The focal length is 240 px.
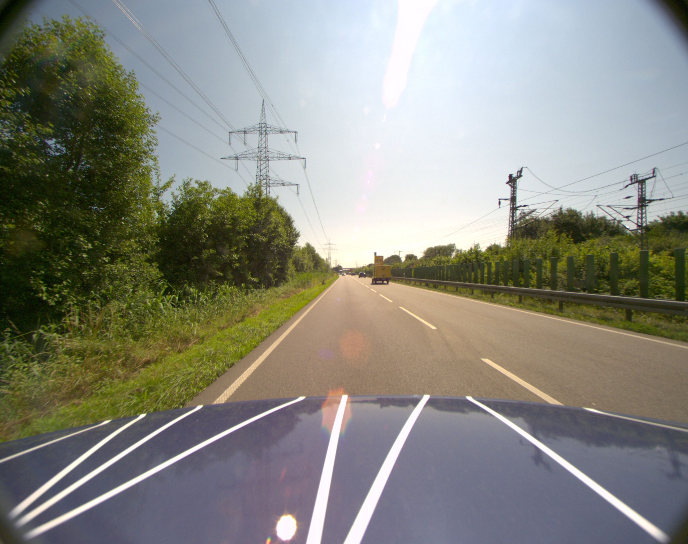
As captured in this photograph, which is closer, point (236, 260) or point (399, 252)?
point (236, 260)

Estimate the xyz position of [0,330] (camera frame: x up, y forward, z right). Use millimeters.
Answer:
(-1106, 4762, -6794)

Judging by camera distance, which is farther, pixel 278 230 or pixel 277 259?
pixel 277 259

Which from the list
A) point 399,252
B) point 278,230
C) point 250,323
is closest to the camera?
point 250,323

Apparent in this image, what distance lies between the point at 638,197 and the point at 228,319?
38.7 m

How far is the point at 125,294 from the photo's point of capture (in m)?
7.38

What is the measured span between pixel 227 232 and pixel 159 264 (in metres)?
3.21

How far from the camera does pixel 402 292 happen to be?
60.6ft

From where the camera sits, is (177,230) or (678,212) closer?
(177,230)

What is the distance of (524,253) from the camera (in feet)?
51.0

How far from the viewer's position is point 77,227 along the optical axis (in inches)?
212

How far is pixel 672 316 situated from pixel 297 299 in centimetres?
1342

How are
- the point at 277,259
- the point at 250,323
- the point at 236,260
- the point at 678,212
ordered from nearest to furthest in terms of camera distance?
1. the point at 250,323
2. the point at 236,260
3. the point at 277,259
4. the point at 678,212

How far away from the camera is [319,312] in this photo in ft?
33.8

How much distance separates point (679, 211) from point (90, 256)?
52.3 metres

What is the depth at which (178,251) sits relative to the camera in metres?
11.3

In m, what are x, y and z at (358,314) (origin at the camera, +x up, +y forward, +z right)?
(-1.58, 9.53, 0.50)

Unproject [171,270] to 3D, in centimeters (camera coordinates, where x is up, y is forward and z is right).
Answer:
(16, 1036, -747)

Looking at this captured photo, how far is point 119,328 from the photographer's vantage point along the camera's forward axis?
21.1 feet

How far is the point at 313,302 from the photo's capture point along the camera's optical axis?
1400cm

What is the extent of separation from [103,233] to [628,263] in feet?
58.8

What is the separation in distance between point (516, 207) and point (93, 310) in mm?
30443

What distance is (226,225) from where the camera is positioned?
11959 mm
